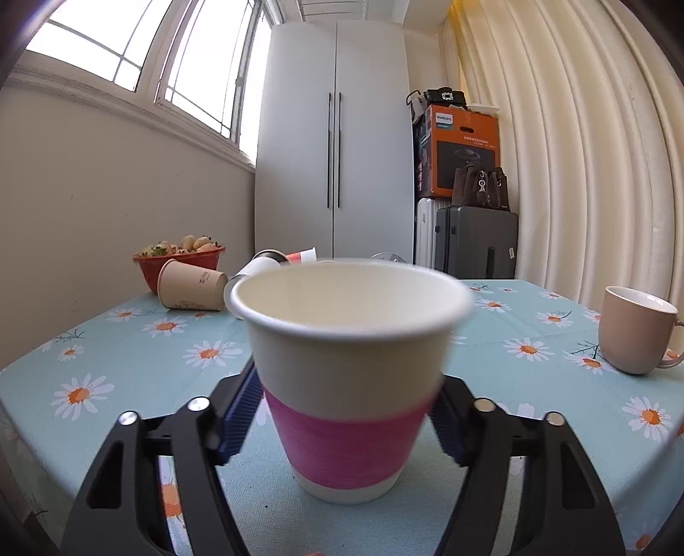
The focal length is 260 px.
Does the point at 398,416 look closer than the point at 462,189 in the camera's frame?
Yes

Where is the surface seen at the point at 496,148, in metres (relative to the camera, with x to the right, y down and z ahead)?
(0.870, -0.783, 1.171)

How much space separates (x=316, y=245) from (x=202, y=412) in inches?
62.53

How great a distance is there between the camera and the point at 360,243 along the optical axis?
1614 millimetres

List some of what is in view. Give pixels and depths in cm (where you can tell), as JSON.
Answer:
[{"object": "tan paper cup", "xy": [193, 284], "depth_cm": 29.8}, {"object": "pink band", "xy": [347, 449]}]

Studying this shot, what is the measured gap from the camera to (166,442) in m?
0.06

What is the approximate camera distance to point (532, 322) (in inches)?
10.86

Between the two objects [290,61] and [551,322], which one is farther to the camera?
[290,61]

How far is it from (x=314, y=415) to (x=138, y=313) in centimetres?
36.7

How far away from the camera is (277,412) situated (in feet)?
0.23

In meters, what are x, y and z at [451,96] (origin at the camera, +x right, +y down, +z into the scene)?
(0.607, -1.074, 1.116)

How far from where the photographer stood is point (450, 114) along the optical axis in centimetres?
113.9

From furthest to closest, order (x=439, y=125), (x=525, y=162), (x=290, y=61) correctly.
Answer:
(x=290, y=61), (x=439, y=125), (x=525, y=162)

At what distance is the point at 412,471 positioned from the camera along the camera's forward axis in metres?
0.10

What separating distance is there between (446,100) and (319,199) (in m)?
0.98

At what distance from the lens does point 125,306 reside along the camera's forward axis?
314mm

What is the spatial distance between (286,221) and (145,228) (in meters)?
1.00

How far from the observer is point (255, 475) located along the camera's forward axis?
95 millimetres
